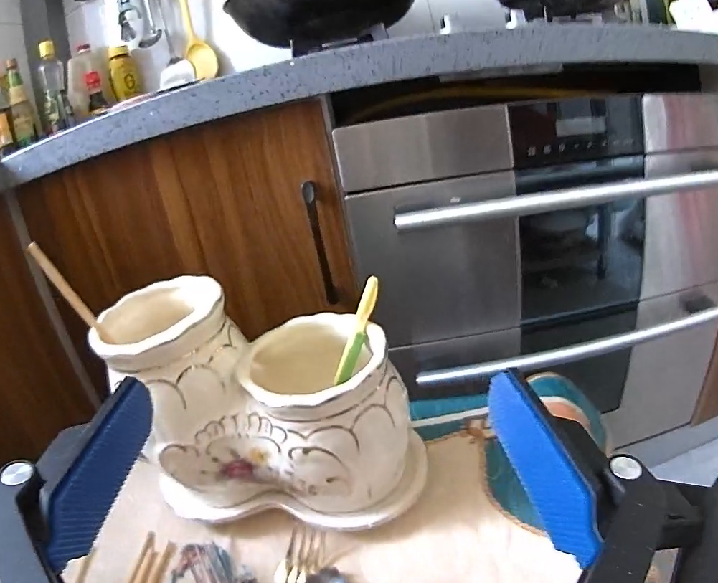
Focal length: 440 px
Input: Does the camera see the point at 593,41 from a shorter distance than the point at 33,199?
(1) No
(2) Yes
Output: (2)
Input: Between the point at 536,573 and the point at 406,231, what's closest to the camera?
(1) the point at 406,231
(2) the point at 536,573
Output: (2)
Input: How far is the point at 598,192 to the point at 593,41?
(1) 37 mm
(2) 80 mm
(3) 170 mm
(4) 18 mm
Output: (3)
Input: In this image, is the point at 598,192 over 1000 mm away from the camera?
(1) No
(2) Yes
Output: (1)
